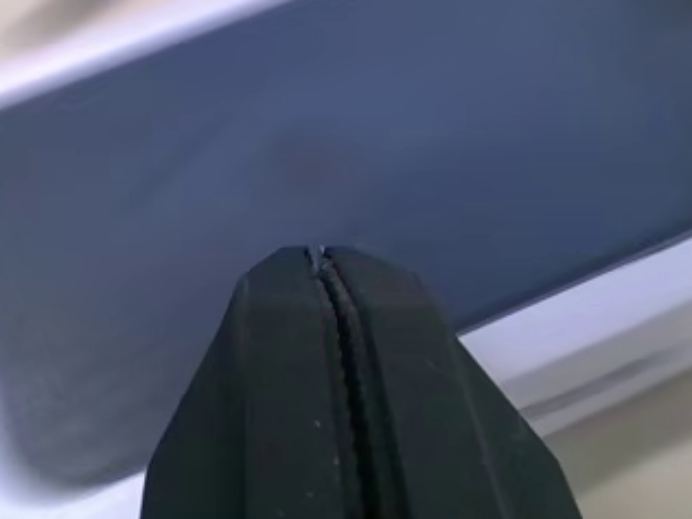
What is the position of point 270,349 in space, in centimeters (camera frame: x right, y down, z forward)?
(-0.7, 0.8, 7.3)

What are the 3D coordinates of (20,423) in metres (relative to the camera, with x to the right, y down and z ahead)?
(-0.045, 0.023, 0.115)

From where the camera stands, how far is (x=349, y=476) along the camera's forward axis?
0.065 m

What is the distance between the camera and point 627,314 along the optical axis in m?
0.126

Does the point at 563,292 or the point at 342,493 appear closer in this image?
the point at 342,493

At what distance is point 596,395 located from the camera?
0.136 m

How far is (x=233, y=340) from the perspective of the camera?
7.5 centimetres

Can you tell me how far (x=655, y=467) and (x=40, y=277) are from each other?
0.314ft

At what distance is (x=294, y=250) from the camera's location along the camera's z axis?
9.4 centimetres

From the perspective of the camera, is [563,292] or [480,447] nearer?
[480,447]

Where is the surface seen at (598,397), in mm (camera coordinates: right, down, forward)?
(38, 21, 136)

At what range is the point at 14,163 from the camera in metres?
0.138

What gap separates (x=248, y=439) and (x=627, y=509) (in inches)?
3.37

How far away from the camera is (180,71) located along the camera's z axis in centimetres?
14.7

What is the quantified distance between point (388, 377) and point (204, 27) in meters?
0.102

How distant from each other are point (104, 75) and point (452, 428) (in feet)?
0.350

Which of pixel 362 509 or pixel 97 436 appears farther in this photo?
pixel 97 436

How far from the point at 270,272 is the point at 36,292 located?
54 millimetres

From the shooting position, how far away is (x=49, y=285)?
12.5 cm

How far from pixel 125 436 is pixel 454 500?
61mm

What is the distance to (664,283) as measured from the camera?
5.01 inches
